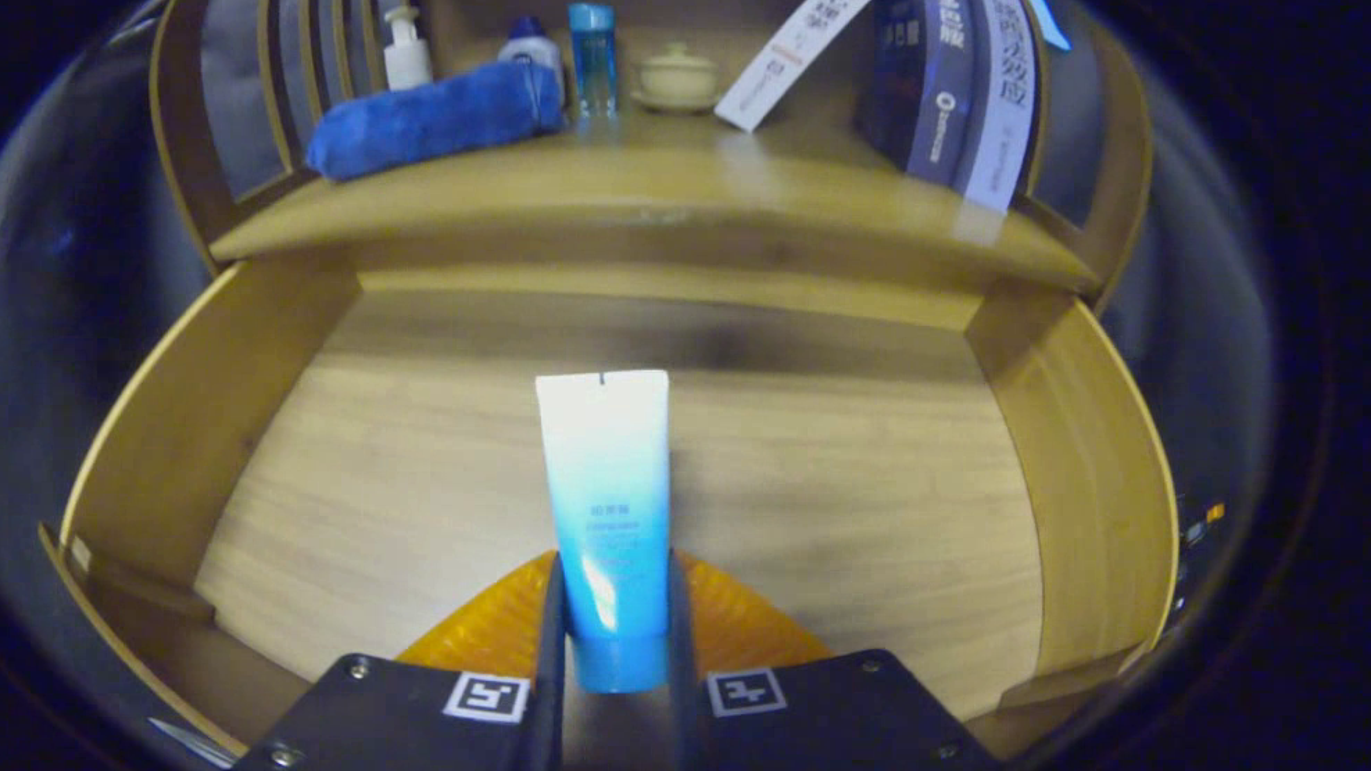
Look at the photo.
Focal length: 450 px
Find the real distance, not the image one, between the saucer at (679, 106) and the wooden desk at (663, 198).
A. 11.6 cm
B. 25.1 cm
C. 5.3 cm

B.

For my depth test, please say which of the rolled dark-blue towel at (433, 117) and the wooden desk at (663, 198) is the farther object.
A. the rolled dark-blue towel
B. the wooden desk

A.

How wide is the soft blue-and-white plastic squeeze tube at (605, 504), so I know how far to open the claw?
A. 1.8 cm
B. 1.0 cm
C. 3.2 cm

C.

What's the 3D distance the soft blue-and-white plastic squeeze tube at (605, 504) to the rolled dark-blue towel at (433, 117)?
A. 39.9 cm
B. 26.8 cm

B.

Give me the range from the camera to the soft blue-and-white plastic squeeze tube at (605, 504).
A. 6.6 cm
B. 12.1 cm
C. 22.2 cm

B.

